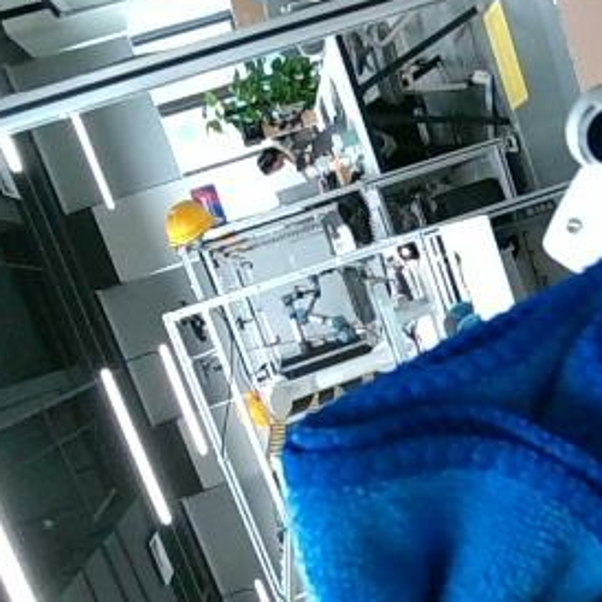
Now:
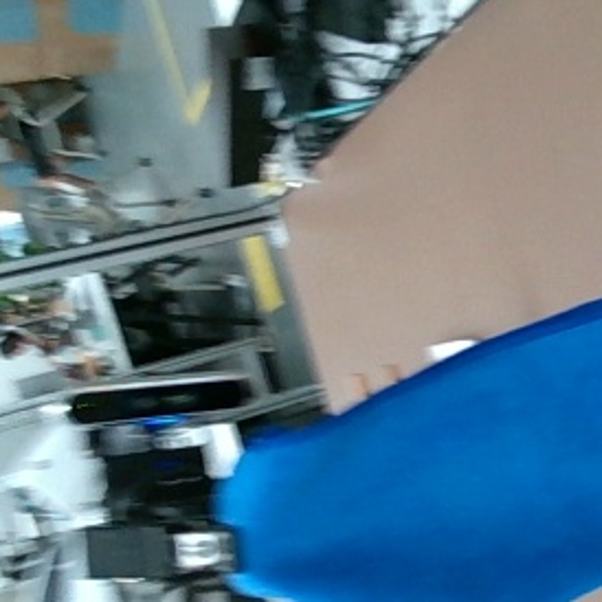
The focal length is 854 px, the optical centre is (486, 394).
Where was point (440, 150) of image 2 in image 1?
out of view
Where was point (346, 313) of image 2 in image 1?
out of view
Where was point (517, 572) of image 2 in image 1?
moved
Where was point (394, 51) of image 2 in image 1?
out of view
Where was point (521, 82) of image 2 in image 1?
out of view
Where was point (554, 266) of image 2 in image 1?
out of view
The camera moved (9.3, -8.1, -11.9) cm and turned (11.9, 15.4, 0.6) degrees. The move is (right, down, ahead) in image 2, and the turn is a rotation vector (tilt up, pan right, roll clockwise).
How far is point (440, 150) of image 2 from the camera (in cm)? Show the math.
Same point in image 1: out of view, so can't triangulate
Estimated depth ~ 99.2 cm
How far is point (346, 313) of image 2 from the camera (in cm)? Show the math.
Same point in image 1: out of view, so can't triangulate
Estimated depth ~ 141.4 cm
